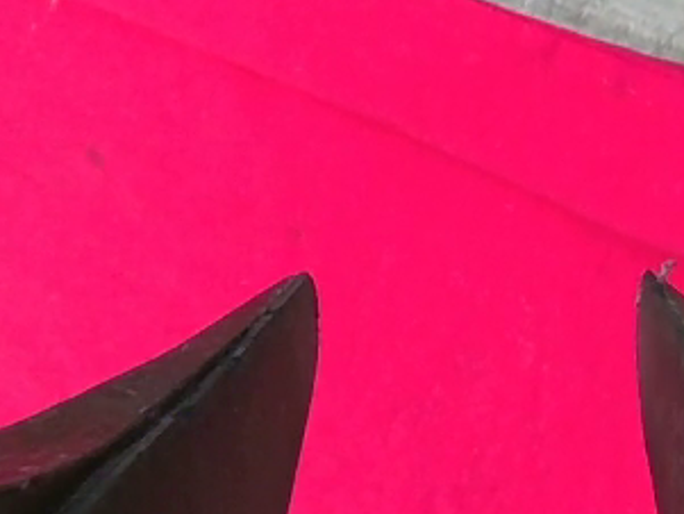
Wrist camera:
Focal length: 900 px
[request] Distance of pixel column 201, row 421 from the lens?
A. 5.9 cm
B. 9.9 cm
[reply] B
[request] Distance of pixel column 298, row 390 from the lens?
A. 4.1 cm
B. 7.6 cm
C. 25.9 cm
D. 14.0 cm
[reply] D
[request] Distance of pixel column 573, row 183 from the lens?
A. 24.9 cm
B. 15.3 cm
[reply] A
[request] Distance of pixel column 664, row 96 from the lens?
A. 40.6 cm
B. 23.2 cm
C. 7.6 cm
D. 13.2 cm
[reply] B
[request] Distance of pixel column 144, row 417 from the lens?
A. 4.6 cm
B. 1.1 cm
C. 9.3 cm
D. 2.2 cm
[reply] C
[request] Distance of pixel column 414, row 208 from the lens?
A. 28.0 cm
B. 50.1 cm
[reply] A
